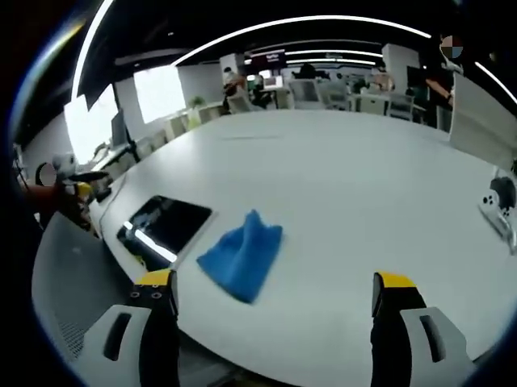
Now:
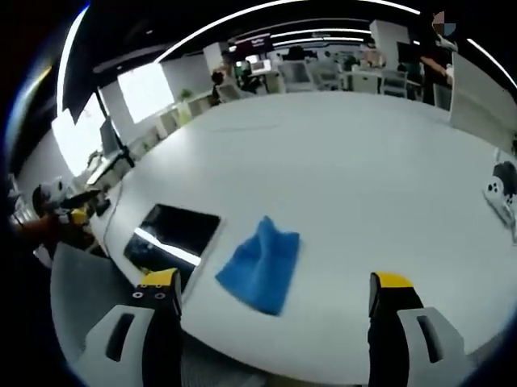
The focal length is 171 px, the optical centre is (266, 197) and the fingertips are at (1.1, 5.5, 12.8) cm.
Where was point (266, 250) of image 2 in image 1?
[248, 239]
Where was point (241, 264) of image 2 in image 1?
[223, 251]
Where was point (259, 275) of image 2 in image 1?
[239, 262]
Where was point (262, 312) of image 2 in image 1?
[236, 299]
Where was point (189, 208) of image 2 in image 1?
[185, 200]
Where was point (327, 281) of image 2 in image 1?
[307, 276]
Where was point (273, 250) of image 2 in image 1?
[255, 240]
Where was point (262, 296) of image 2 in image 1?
[239, 283]
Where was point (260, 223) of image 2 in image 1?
[247, 216]
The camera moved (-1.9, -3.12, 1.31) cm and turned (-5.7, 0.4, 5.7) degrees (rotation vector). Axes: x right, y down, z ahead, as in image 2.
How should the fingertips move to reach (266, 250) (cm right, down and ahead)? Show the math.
Same point in image 1: (248, 239)
Lens distortion: small
Without the rotation = (248, 239) rotated by (5.7, -0.4, -5.7) degrees = (251, 223)
Parallax in y = 223 − 250 = -27 px
Pixels from centre = 223 − 197 = 26 px
Depth = (focal length × move down − pixels from centre × move ahead) / parallax = (171 × (-3.12) − 26 × 1.31) / (-27) = (-533.52 − 34.06) / (-27) = -567.58 / (-27) = 21.0 cm
Right of the camera ≈ -0.1 cm
Down from the camera ≈ 6.8 cm
Offset = (right, down, depth) − fingertips = (-0.1, 6.8, 21.0) − (1.1, 5.5, 12.8) = (-1.2, 1.3, 8.2) cm
Is that point where the fingertips would close? no
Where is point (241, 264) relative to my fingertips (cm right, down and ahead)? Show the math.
Same point in image 1: (223, 251)
Lens distortion: small
Without the rotation = (223, 251) rotated by (5.7, -0.4, -5.7) degrees = (228, 237)
Parallax in y = 237 − 264 = -27 px
Pixels from centre = 237 − 197 = 40 px
Depth = (focal length × move down − pixels from centre × move ahead) / parallax = (171 × (-3.12) − 40 × 1.31) / (-27) = (-533.52 − 52.4) / (-27) = -585.92 / (-27) = 21.7 cm
Right of the camera ≈ -3.5 cm
Down from the camera ≈ 9.2 cm
Offset = (right, down, depth) − fingertips = (-3.5, 9.2, 21.7) − (1.1, 5.5, 12.8) = (-4.6, 3.7, 8.9) cm
Is that point where the fingertips would close? no
